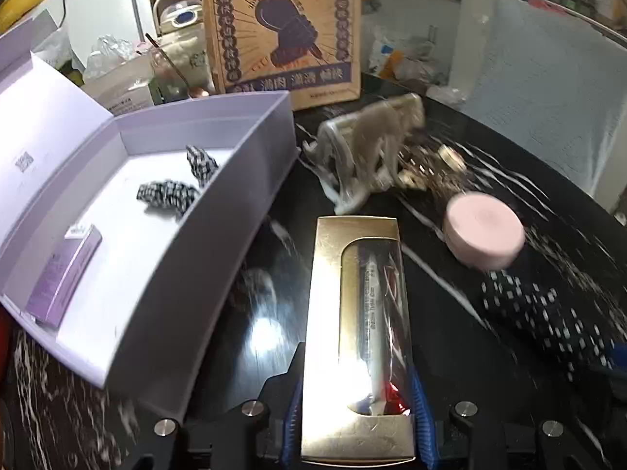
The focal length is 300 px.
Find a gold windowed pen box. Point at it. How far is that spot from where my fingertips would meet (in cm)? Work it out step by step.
Where the fingertips would meet: pixel (355, 352), depth ≈ 13.1 cm
Gold windowed pen box: pixel (356, 416), depth ≈ 7.8 cm
Ahead = object depth - fingertip depth = 7.8 - 13.1 = -5.3 cm
Right of the fingertips ≈ 0.0 cm
Down from the fingertips ≈ 0.5 cm
Distance = √(ahead² + right² + down²) = √((-5.3)² + 0.0² + 0.5²) = 5.3 cm
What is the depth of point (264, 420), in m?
0.073
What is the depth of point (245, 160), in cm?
15.3
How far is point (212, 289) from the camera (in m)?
0.142
